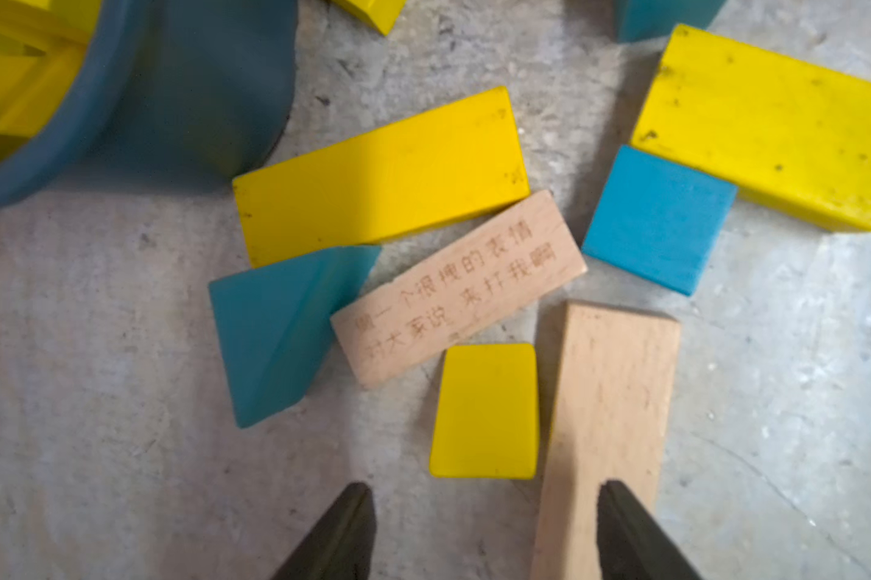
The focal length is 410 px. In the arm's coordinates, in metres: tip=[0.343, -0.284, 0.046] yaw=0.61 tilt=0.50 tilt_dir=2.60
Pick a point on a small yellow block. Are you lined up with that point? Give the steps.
Small yellow block: at (484, 410)
Where the gripper would land: (495, 471)
Gap right in the image ~ -0.004 m
Gap up in the image ~ 0.013 m
Image right, in the arm's axes = (cos(yaw), sin(yaw)) = (cos(0.61), sin(0.61)) = (0.820, 0.573)
Image up, in the arm's axes = (-sin(yaw), cos(yaw)) = (-0.573, 0.820)
Move = gap right * image right + gap up * image up = -0.004 * (0.820, 0.573) + 0.013 * (-0.573, 0.820) = (-0.011, 0.008) m
Goal = tip + move = (0.343, -0.284) + (-0.011, 0.008) = (0.332, -0.276) m
Length of the move = sqrt((-0.011)**2 + 0.008**2) = 0.014 m
Lined up (within 0.02 m)? 0.014 < 0.02, so yes
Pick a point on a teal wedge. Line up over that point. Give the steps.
Teal wedge: at (278, 327)
Where the gripper would land: (495, 471)
Gap right in the image ~ -0.057 m
Gap up in the image ~ 0.036 m
Image right, in the arm's axes = (cos(yaw), sin(yaw)) = (cos(0.61), sin(0.61)) = (0.820, 0.573)
Image up, in the arm's axes = (-sin(yaw), cos(yaw)) = (-0.573, 0.820)
Move = gap right * image right + gap up * image up = -0.057 * (0.820, 0.573) + 0.036 * (-0.573, 0.820) = (-0.067, -0.003) m
Goal = tip + move = (0.343, -0.284) + (-0.067, -0.003) = (0.276, -0.287) m
Length of the move = sqrt((-0.067)**2 + (-0.003)**2) = 0.067 m
Already lined up (within 0.02 m)? 0.067 >= 0.02, so no
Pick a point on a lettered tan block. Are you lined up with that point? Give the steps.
Lettered tan block: at (461, 290)
Where the gripper would land: (495, 471)
Gap right in the image ~ -0.011 m
Gap up in the image ~ 0.045 m
Image right, in the arm's axes = (cos(yaw), sin(yaw)) = (cos(0.61), sin(0.61)) = (0.820, 0.573)
Image up, in the arm's axes = (-sin(yaw), cos(yaw)) = (-0.573, 0.820)
Move = gap right * image right + gap up * image up = -0.011 * (0.820, 0.573) + 0.045 * (-0.573, 0.820) = (-0.035, 0.031) m
Goal = tip + move = (0.343, -0.284) + (-0.035, 0.031) = (0.308, -0.253) m
Length of the move = sqrt((-0.035)**2 + 0.031**2) = 0.047 m
Lined up (within 0.02 m)? 0.047 >= 0.02, so no
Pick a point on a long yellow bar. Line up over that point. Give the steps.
Long yellow bar: at (382, 176)
Where the gripper would land: (495, 471)
Gap right in the image ~ -0.034 m
Gap up in the image ~ 0.076 m
Image right, in the arm's axes = (cos(yaw), sin(yaw)) = (cos(0.61), sin(0.61)) = (0.820, 0.573)
Image up, in the arm's axes = (-sin(yaw), cos(yaw)) = (-0.573, 0.820)
Move = gap right * image right + gap up * image up = -0.034 * (0.820, 0.573) + 0.076 * (-0.573, 0.820) = (-0.071, 0.043) m
Goal = tip + move = (0.343, -0.284) + (-0.071, 0.043) = (0.272, -0.241) m
Length of the move = sqrt((-0.071)**2 + 0.043**2) = 0.083 m
Already lined up (within 0.02 m)? 0.083 >= 0.02, so no
